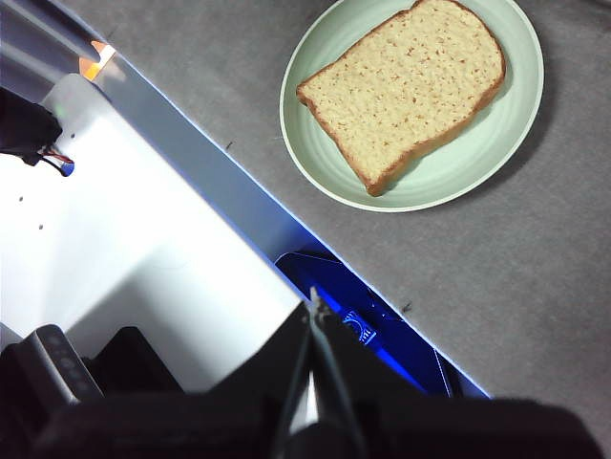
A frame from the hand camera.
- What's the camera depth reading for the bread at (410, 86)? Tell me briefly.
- That's 333 millimeters.
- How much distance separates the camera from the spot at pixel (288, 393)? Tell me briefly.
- Depth: 84 millimeters.
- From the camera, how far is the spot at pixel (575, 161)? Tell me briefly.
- About 301 millimeters from the camera.
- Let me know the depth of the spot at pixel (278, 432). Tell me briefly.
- I'd say 74 millimeters.
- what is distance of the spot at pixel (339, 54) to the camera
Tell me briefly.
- The depth is 373 millimeters.
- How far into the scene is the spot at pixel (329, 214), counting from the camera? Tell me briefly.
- The spot at pixel (329, 214) sits about 357 millimeters away.
